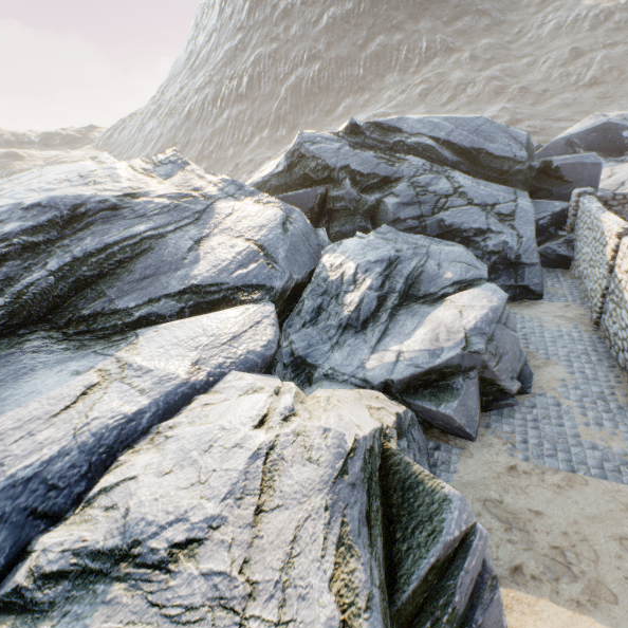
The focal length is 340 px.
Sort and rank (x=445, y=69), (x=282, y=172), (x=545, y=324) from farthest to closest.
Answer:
(x=445, y=69) → (x=282, y=172) → (x=545, y=324)

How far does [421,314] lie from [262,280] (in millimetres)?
4334

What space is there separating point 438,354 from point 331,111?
7669 cm

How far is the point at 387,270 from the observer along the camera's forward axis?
1037 cm

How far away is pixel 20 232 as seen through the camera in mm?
9000

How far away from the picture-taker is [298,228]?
11.4m

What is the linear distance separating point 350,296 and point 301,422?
19.9 ft

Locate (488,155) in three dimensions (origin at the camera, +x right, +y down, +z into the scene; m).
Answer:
(8.41, -7.60, 16.26)

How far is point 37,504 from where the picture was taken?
15.3 feet

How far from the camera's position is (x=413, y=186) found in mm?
14666

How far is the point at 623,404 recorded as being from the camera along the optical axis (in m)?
8.06

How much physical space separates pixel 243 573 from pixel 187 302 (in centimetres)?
655

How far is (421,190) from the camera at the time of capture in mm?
14527

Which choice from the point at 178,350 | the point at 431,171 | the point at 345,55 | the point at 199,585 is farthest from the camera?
the point at 345,55

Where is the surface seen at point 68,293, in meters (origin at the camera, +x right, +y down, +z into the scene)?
(-6.38, -0.54, 8.77)

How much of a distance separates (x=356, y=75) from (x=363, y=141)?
227 ft

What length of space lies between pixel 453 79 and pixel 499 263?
201 feet

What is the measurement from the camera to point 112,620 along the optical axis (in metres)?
3.22

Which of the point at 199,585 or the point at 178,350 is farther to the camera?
the point at 178,350

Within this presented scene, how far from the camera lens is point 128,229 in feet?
33.0

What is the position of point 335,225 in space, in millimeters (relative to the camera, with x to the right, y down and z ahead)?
(1029, -4188, 16020)

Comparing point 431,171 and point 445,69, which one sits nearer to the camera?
point 431,171
